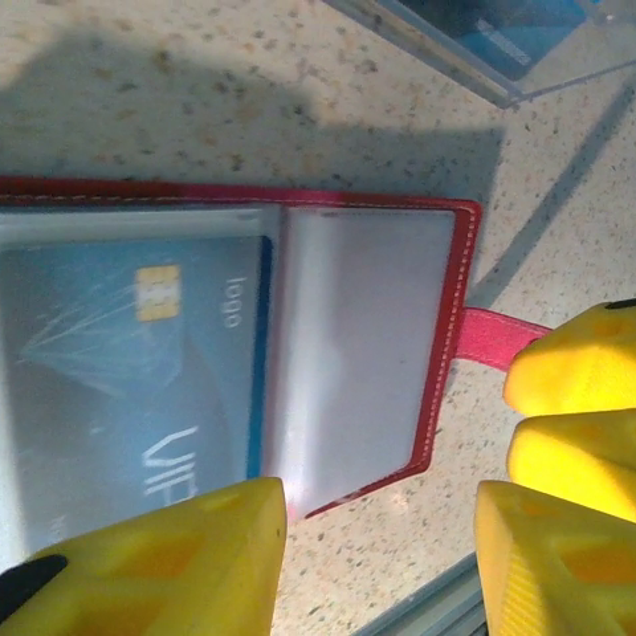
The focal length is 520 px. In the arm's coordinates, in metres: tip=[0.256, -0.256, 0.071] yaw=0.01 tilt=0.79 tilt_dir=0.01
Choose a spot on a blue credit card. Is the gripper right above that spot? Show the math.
Blue credit card: pixel (135, 338)
Where the gripper would land: (239, 397)
Offset right in the image ≈ -0.020 m
Offset up in the image ≈ 0.024 m
Image right, in the arm's axes = (cos(yaw), sin(yaw)) = (cos(0.01), sin(0.01)) = (1.000, 0.010)
Image up, in the arm's axes = (-sin(yaw), cos(yaw)) = (-0.010, 1.000)
Move = offset right × image right + offset up × image up = -0.020 × (1.000, 0.010) + 0.024 × (-0.010, 1.000) = (-0.020, 0.024) m
New position = tip + move = (0.256, -0.256) + (-0.020, 0.024) = (0.236, -0.232) m
Distance to move = √((-0.020)² + 0.024²) = 0.031 m
Lined up (within 0.02 m)? 0.031 ≥ 0.02, so no
